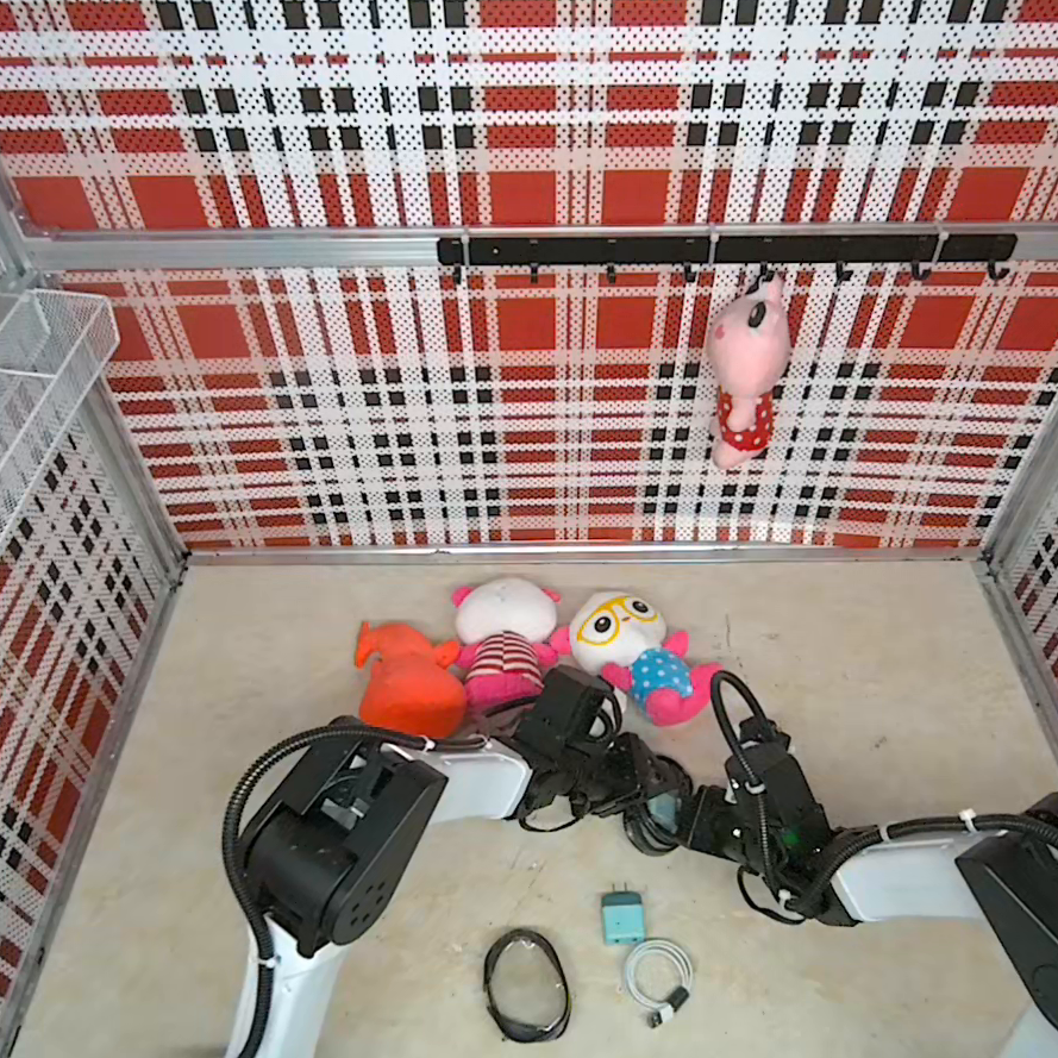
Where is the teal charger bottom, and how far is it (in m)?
(624, 915), 0.882 m
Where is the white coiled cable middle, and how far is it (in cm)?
(662, 1012), 82.8 cm
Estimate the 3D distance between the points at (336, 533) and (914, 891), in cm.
93.5
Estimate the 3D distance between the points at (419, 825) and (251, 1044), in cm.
19.8
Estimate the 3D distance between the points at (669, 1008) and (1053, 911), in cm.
43.4
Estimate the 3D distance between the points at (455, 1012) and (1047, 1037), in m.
0.522
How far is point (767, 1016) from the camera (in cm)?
84.2
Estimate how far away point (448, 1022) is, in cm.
83.5
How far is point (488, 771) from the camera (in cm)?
69.1
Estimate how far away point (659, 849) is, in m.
0.928
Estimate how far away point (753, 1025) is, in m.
0.844
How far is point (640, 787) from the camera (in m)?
0.876
